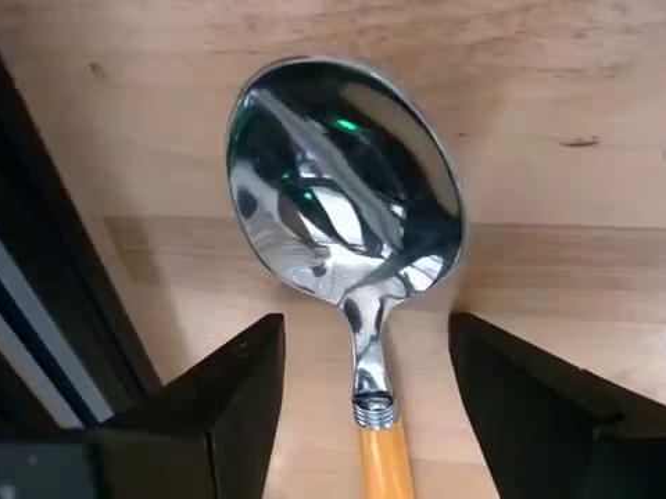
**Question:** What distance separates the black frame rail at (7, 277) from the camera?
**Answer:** 10.7 centimetres

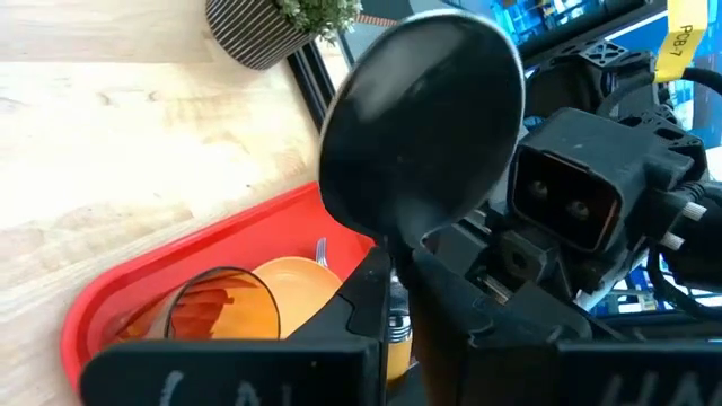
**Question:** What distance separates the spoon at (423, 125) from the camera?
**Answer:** 9.9 centimetres

